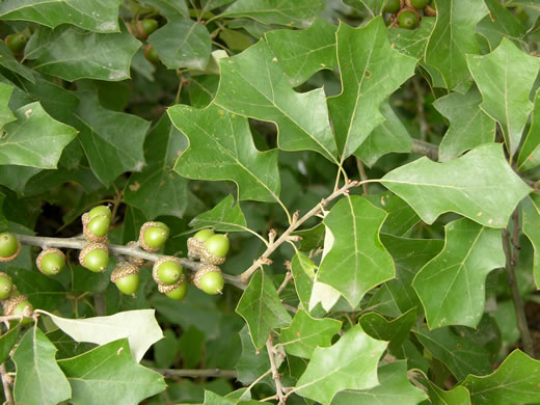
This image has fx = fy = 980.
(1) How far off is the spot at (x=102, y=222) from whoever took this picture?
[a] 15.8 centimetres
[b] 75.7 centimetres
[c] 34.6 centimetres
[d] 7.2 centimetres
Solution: c
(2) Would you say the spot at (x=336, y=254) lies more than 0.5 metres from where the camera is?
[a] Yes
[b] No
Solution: b
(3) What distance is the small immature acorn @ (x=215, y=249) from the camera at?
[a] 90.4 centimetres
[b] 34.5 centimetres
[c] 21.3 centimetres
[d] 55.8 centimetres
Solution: b
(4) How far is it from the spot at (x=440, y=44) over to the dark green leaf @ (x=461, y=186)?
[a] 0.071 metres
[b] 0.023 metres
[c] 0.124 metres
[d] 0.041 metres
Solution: a
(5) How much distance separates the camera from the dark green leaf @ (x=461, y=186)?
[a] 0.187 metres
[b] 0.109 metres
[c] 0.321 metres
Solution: c
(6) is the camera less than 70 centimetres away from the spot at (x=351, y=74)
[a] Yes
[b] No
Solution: a
